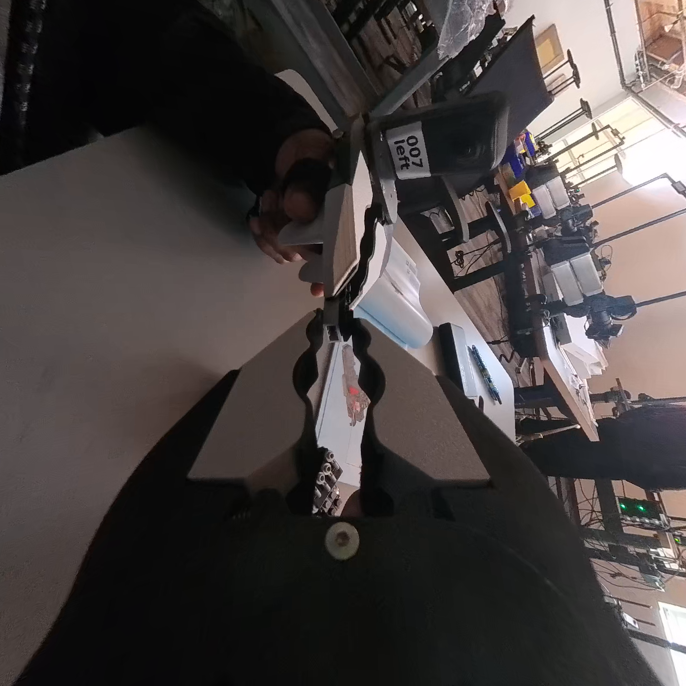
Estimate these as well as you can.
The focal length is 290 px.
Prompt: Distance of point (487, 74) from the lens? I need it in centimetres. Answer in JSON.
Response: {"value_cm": 77}

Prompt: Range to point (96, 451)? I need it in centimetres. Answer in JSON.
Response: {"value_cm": 16}

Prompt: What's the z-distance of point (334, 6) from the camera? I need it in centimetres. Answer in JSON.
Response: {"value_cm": 215}

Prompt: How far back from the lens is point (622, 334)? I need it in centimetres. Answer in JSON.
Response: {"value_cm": 355}

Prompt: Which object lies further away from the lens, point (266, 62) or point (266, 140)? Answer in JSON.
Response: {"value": "point (266, 62)"}

